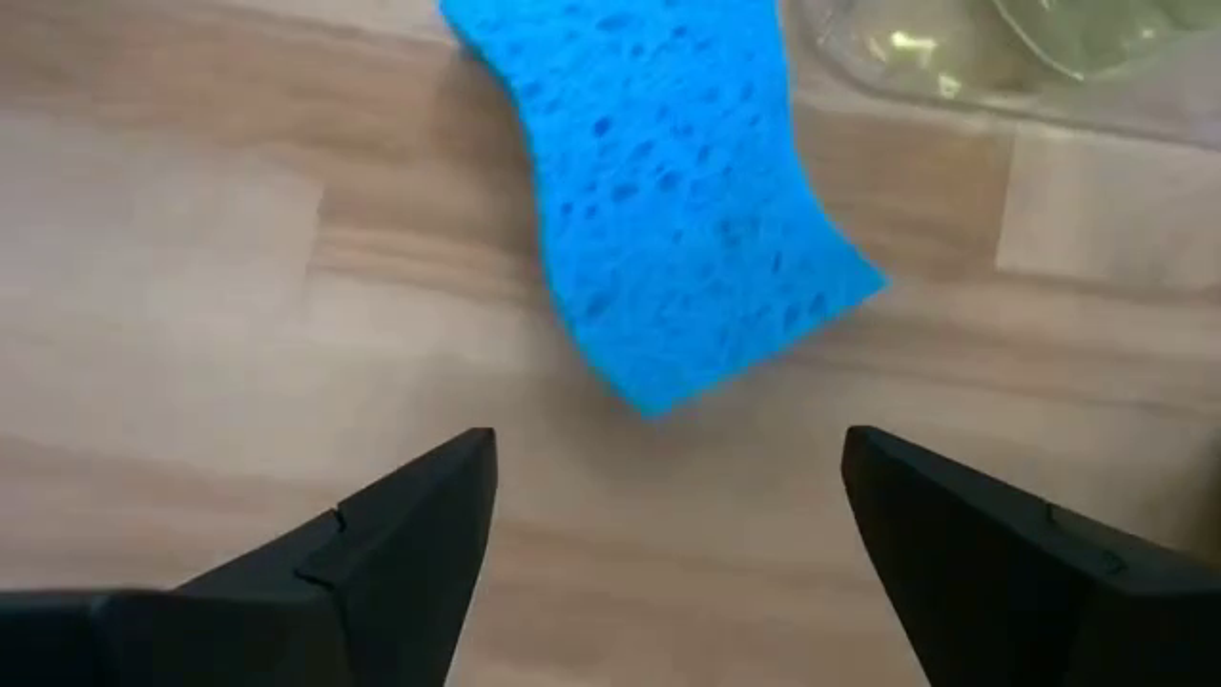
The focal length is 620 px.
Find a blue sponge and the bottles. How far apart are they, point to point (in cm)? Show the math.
Blue sponge: pixel (668, 191), depth ~ 14.3 cm
Bottles: pixel (993, 46), depth ~ 15.7 cm
Gap across the image ~ 9.4 cm
Depth gap = 15.7 - 14.3 = 1.4 cm
Total distance = sqrt(gap across the image**2 + depth gap**2) = sqrt(9.4**2 + 1.4**2) = 9.5 cm
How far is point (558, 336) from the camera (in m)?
0.156
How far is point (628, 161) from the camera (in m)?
0.142
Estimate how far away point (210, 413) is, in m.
0.152
